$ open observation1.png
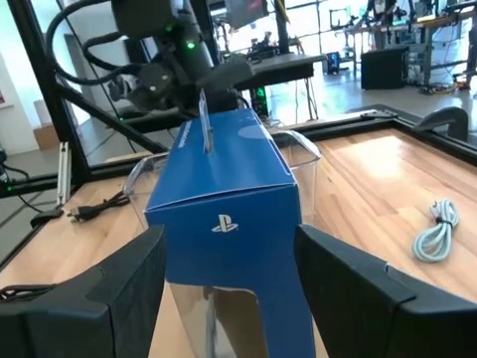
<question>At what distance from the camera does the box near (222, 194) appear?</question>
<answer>approximately 13.0 centimeters</answer>
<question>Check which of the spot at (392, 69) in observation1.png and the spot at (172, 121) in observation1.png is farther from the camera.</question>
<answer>the spot at (392, 69) in observation1.png</answer>
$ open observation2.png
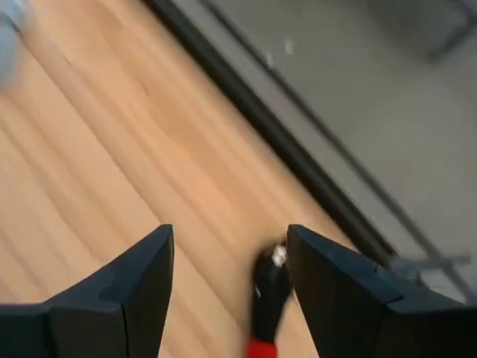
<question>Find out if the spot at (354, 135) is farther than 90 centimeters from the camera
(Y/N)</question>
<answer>Y</answer>
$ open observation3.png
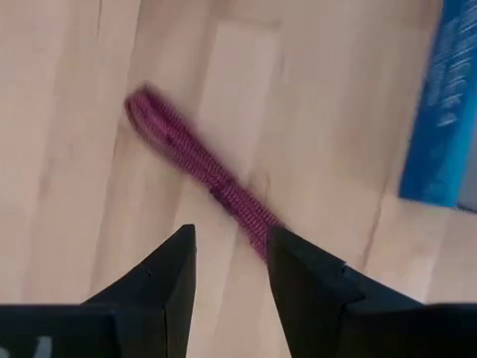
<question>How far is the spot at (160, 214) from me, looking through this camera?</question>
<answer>approximately 20.9 centimeters</answer>
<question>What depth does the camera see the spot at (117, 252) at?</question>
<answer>approximately 20.8 centimeters</answer>
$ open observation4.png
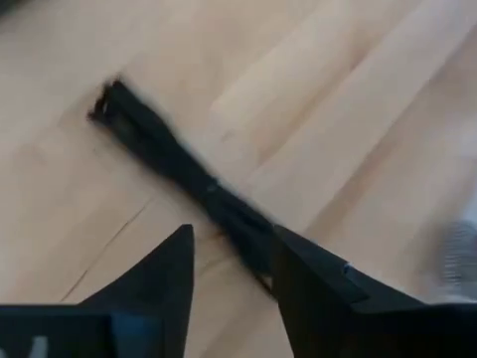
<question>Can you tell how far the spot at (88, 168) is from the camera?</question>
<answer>approximately 15.3 centimeters</answer>
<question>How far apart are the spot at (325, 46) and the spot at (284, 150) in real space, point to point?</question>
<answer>approximately 7.9 centimeters</answer>
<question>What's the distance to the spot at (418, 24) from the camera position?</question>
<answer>approximately 25.1 centimeters</answer>
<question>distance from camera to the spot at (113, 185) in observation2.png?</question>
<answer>approximately 24.5 centimeters</answer>
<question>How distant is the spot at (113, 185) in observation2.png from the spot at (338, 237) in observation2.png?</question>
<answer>approximately 20.5 centimeters</answer>
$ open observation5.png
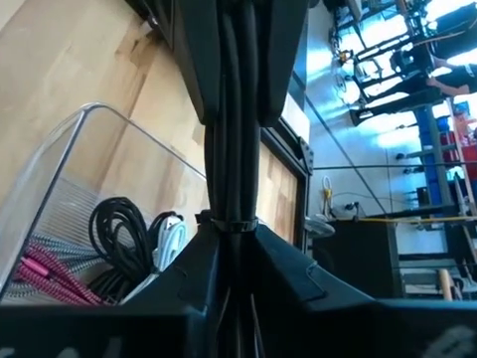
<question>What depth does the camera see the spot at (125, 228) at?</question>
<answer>approximately 28.0 centimeters</answer>
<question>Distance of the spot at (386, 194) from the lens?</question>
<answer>approximately 420.5 centimeters</answer>
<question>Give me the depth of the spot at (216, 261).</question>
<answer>approximately 8.1 centimeters</answer>
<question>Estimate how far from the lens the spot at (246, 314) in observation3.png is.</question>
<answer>approximately 21.9 centimeters</answer>
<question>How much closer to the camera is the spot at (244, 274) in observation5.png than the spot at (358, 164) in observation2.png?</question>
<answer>142.4 centimeters</answer>
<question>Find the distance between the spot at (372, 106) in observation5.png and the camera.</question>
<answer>approximately 420.8 centimeters</answer>
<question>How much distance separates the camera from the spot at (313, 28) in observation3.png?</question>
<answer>approximately 21.4 centimeters</answer>
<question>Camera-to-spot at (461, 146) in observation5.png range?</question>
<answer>approximately 349.1 centimeters</answer>
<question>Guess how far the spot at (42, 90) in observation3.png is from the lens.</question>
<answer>approximately 19.7 centimeters</answer>
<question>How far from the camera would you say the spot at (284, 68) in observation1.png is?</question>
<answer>approximately 107.3 centimeters</answer>
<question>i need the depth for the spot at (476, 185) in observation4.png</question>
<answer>approximately 25.1 centimeters</answer>
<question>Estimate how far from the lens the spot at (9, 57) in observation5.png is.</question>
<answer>approximately 25.2 centimeters</answer>
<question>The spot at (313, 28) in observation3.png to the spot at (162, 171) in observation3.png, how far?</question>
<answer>approximately 13.4 centimeters</answer>
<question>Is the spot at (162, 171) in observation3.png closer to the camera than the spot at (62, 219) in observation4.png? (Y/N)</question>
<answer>N</answer>
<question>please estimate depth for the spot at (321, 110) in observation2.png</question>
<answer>approximately 153.9 centimeters</answer>
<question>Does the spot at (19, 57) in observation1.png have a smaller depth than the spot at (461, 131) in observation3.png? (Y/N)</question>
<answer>N</answer>
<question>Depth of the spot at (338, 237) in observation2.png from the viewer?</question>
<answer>approximately 30.8 centimeters</answer>
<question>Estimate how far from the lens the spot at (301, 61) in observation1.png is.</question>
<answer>approximately 106.5 centimeters</answer>
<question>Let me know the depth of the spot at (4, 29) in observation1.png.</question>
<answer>approximately 408.6 centimeters</answer>
